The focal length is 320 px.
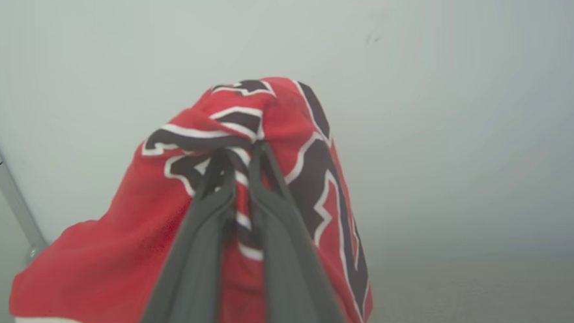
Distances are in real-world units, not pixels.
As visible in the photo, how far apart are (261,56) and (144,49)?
0.614 feet

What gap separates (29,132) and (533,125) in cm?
85.7

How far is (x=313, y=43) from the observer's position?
1.472 feet

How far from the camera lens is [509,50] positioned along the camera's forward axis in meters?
0.44

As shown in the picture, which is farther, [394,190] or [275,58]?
[394,190]

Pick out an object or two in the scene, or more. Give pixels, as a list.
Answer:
- red shirt (102, 247)

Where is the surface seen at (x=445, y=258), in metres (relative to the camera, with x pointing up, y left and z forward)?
(-0.173, -0.282, 0.616)

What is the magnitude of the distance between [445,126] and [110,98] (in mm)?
544

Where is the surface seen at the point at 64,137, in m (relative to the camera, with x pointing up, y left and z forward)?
(0.043, 0.420, 0.557)

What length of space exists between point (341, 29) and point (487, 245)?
1.498 ft

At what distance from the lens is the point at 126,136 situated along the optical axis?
0.55 metres

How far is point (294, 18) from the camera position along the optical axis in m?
0.43

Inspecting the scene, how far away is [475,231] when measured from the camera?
0.58 meters

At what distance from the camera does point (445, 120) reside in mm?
492

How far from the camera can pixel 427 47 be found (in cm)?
44.3

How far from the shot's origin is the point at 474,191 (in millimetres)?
548

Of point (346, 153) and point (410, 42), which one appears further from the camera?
point (346, 153)
